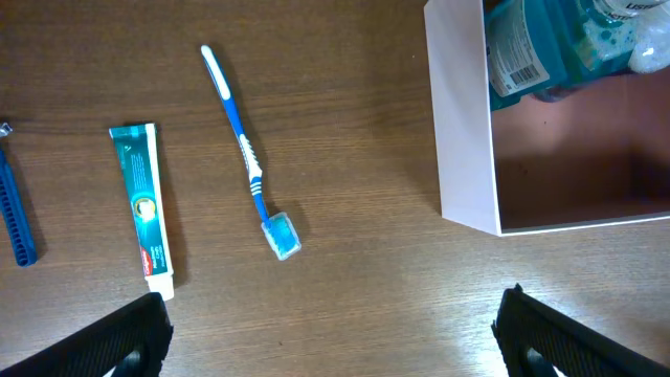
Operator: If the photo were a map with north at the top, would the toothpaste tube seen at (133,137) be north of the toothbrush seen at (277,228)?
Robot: yes
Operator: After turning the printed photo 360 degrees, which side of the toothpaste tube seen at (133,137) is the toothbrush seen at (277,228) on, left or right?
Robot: right
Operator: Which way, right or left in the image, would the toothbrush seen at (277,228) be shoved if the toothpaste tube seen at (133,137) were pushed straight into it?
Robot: right
